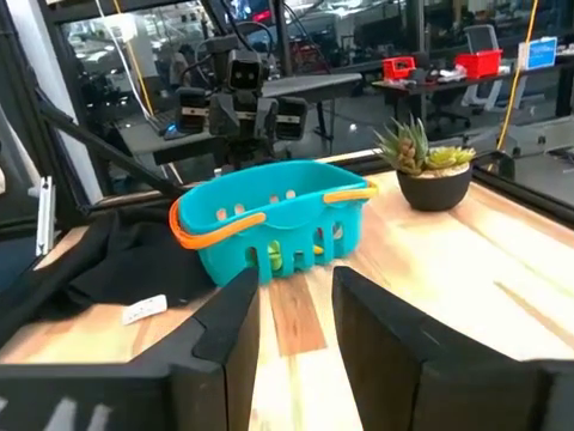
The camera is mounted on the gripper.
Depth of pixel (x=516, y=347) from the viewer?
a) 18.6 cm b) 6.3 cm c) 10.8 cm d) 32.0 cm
d
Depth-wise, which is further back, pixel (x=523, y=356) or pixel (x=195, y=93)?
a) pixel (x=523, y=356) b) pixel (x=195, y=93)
b
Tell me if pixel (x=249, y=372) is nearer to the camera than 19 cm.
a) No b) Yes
b
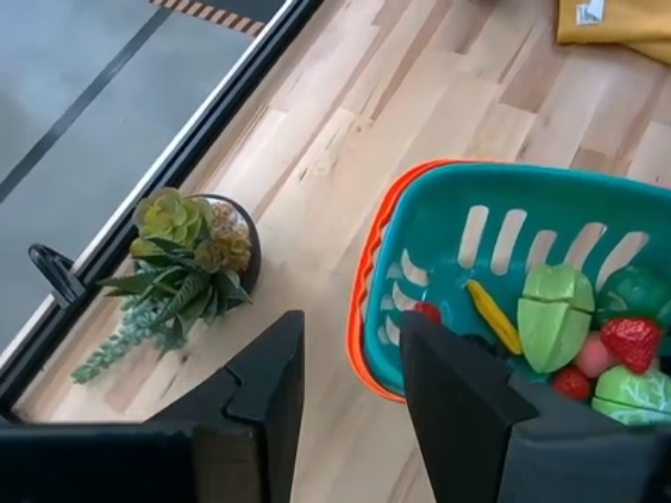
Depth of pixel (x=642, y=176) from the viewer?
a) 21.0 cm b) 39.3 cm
b
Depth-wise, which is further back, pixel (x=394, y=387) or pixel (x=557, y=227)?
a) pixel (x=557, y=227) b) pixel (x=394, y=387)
a
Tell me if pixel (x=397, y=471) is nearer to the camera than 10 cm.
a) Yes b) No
b
